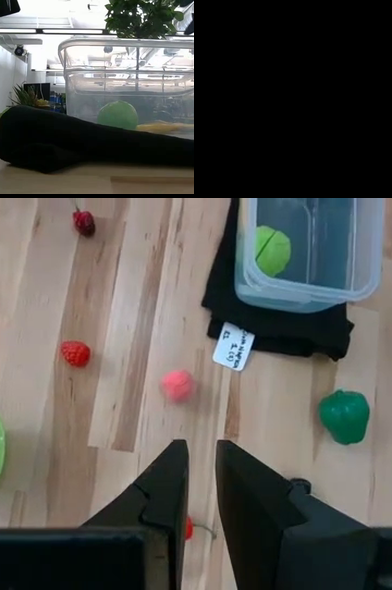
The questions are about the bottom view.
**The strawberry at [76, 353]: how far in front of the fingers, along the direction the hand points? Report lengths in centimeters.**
approximately 21.8 cm

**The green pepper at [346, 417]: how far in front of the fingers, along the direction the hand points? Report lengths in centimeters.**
approximately 22.6 cm

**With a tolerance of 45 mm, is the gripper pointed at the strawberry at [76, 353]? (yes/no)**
no

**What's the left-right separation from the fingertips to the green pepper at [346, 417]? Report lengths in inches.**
right by 6.3 in

